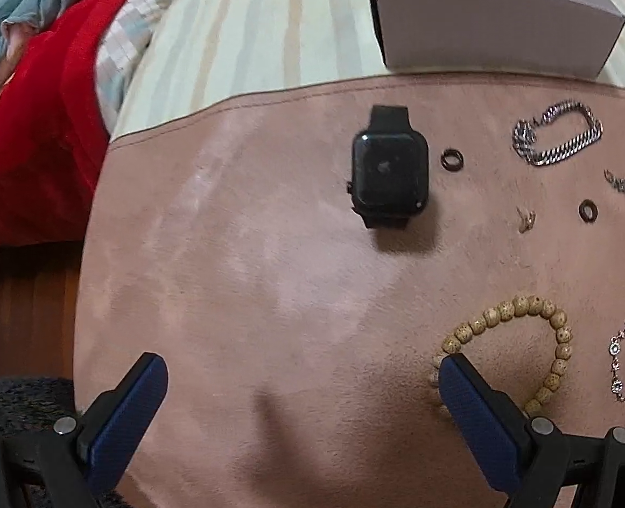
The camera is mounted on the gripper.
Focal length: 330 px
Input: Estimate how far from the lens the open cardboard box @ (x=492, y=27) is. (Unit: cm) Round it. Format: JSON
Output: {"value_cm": 15}
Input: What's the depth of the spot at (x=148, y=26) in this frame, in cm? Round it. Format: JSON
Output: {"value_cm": 29}
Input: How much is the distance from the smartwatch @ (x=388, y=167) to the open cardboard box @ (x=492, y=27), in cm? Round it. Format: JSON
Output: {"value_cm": 13}
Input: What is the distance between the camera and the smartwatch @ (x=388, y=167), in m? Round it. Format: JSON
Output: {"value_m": 0.14}
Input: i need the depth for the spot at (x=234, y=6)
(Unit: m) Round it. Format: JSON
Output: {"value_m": 0.27}
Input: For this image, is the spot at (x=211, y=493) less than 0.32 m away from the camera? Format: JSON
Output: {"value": true}
